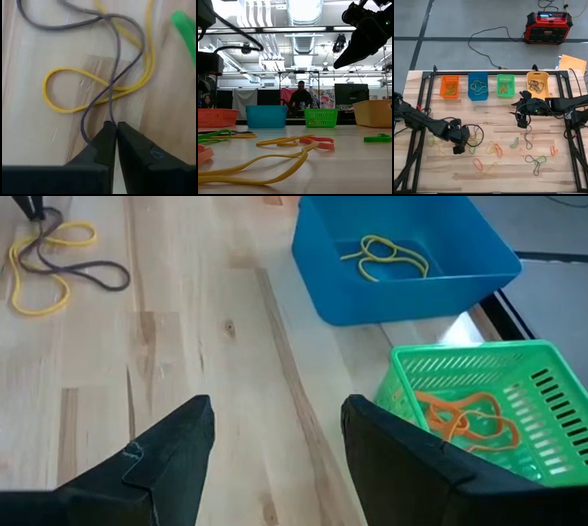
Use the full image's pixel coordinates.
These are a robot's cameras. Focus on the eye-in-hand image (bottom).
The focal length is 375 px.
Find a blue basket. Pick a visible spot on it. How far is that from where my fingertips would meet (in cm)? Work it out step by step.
Where the fingertips would meet: pixel (283, 412), depth ~ 10.9 cm
Blue basket: pixel (343, 295), depth ~ 30.1 cm
Ahead = object depth - fingertip depth = 30.1 - 10.9 = 19.2 cm
Right of the fingertips ~ 6.6 cm
Down from the fingertips ~ -6.1 cm
Total distance = sqrt(ahead**2 + right**2 + down**2) = sqrt(19.2**2 + 6.6**2 + (-6.1)**2) = 21.2 cm
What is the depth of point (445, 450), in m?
0.072
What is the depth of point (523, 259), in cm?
201.7
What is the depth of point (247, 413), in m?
0.273
